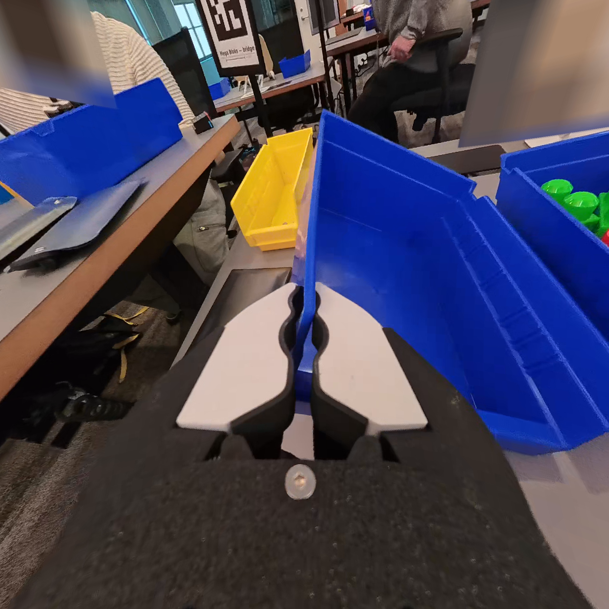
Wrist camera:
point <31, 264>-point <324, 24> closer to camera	point <31, 264>
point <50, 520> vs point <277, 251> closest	point <277, 251>
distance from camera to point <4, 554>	940 mm
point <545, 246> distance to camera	244 mm
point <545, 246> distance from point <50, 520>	1658 mm
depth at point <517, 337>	215 mm
